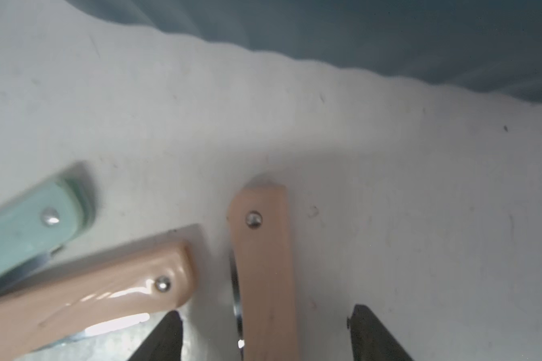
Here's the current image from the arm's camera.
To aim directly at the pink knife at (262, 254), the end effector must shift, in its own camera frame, up.
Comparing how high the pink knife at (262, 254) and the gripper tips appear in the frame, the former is higher.
